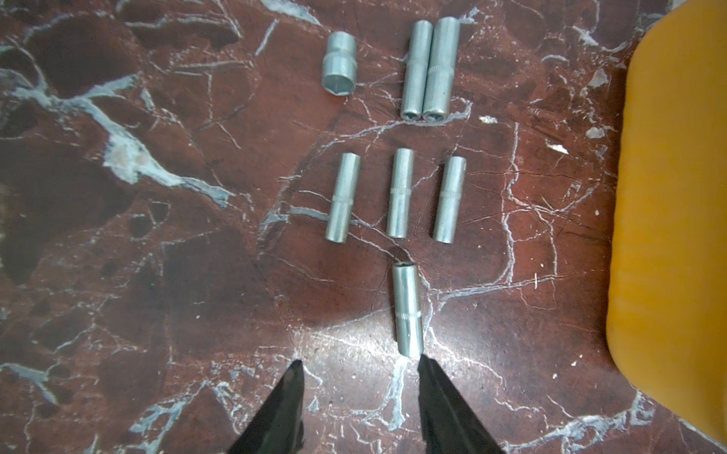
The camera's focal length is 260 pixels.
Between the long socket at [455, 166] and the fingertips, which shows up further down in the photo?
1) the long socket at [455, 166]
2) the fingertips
2
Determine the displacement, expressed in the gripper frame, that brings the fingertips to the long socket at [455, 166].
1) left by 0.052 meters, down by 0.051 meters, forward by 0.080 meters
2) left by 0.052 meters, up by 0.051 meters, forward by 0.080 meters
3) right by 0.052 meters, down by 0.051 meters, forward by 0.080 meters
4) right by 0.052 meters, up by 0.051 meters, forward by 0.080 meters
4
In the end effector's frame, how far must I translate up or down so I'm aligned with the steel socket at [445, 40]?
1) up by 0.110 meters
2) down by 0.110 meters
1
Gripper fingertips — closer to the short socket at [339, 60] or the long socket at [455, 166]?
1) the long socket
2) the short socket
1
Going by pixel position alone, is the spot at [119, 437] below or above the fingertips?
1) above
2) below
2
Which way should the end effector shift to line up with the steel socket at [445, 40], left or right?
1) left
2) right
2
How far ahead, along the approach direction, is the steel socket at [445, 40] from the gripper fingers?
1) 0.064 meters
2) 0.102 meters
2
